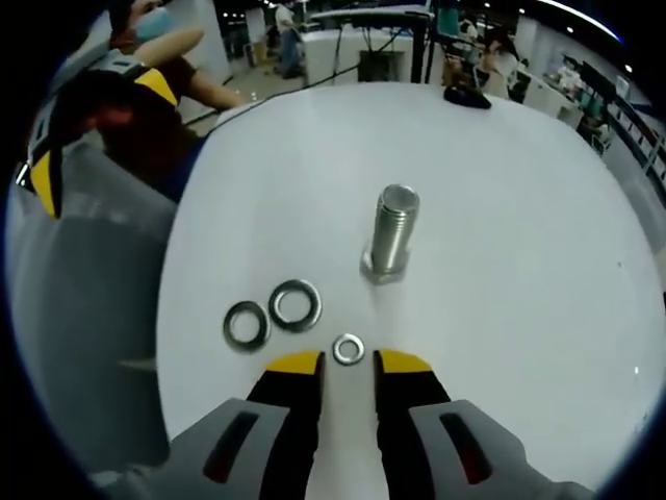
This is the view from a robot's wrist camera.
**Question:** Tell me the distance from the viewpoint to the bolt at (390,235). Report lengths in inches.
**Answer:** 4.2 in.

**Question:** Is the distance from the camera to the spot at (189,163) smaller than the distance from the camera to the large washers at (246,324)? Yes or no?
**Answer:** No.

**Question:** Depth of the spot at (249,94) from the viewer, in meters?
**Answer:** 2.474 m.

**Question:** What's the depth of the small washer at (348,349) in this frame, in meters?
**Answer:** 0.126 m.

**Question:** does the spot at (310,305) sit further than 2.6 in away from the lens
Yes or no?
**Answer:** Yes.

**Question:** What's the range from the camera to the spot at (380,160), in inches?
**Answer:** 8.1 in.

